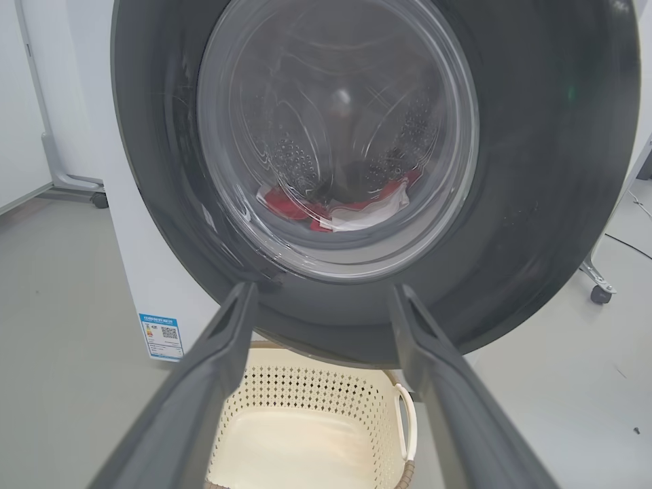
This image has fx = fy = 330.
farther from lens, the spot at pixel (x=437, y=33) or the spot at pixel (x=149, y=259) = spot at pixel (x=149, y=259)
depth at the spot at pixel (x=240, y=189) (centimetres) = 44.6
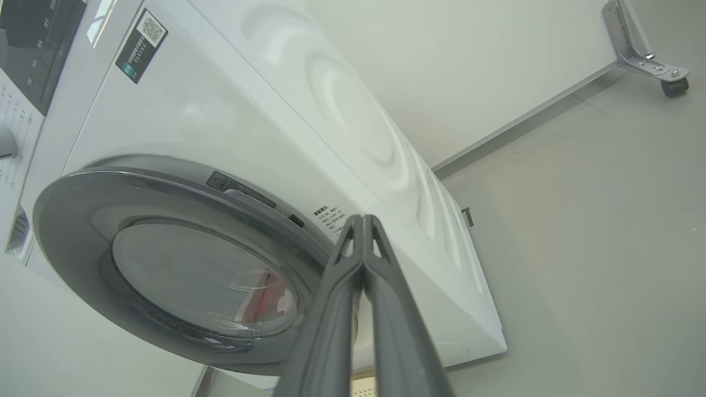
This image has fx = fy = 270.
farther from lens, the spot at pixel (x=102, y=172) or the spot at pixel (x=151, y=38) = spot at pixel (x=102, y=172)
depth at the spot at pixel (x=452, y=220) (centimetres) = 62.7
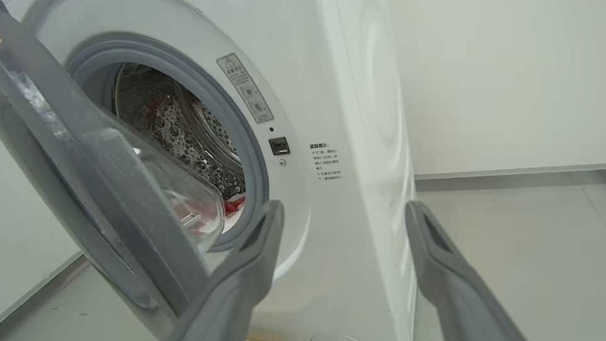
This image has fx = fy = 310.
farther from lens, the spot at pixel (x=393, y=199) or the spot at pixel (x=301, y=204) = spot at pixel (x=393, y=199)
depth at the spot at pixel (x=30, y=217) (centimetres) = 110.3
